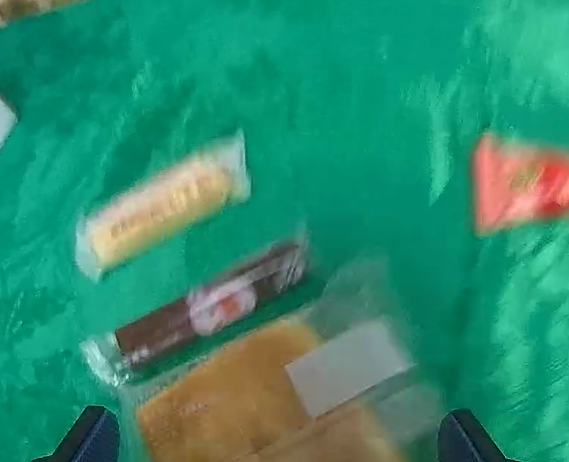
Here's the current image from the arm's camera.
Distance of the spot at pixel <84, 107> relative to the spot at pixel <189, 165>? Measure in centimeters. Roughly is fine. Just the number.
15
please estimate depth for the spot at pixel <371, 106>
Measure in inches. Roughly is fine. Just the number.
10
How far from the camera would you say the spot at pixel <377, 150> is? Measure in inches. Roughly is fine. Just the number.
9
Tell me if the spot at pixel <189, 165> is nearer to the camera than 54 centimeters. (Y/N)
Y
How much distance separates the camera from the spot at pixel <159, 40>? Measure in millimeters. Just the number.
342
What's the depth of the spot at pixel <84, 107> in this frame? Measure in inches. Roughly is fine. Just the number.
13
